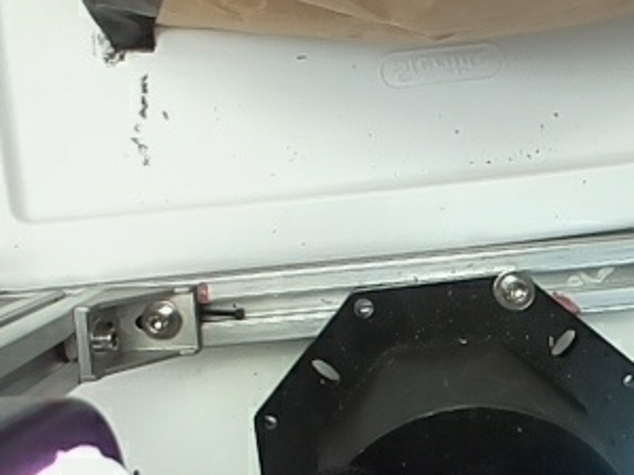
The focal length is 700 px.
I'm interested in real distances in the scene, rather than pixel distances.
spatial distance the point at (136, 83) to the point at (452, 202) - 14.2 cm
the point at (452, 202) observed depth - 29.0 cm
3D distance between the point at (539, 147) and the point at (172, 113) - 15.5 cm
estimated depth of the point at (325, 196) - 29.3 cm
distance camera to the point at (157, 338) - 29.3 cm
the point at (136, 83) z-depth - 29.8 cm
